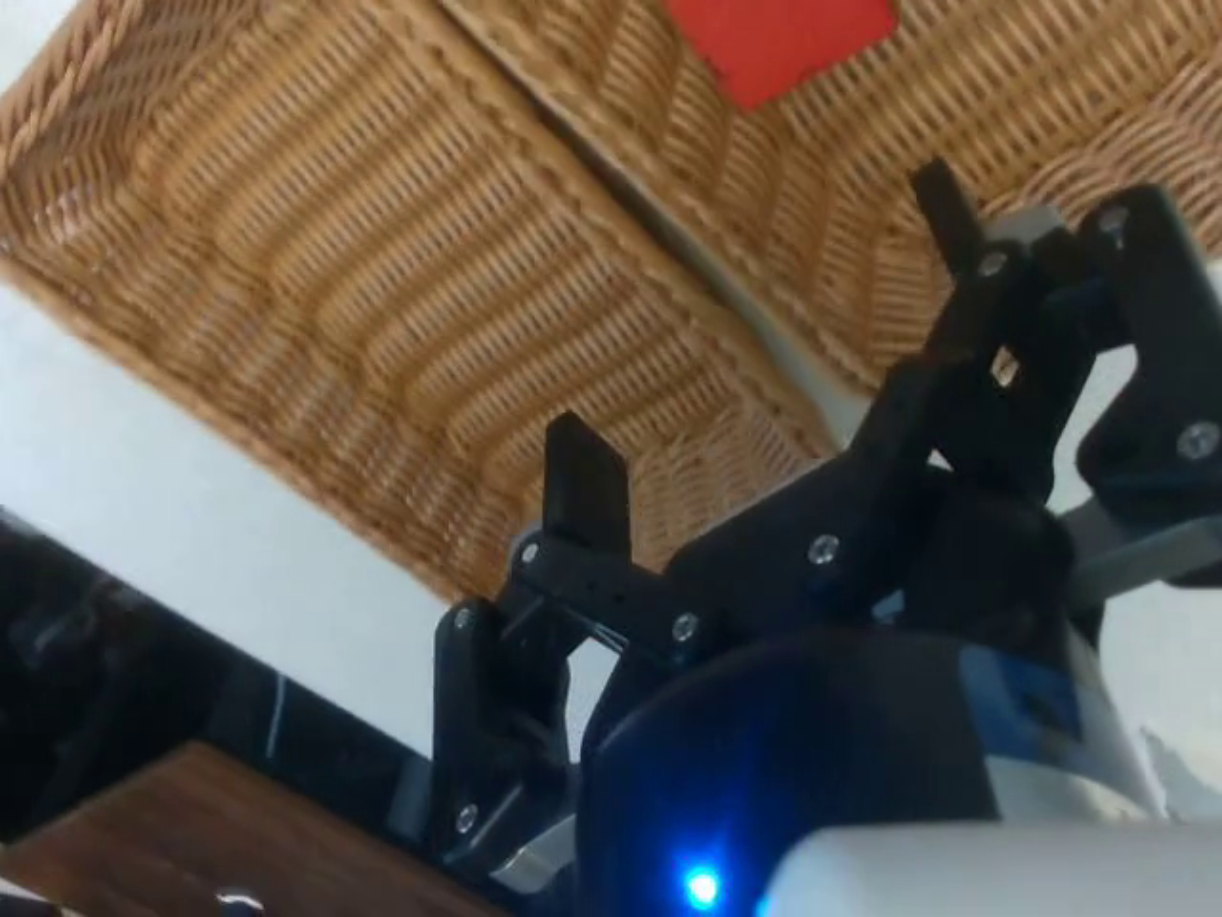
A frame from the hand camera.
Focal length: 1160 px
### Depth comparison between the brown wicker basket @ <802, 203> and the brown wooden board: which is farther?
brown wooden board

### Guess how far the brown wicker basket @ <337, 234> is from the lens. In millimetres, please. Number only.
443

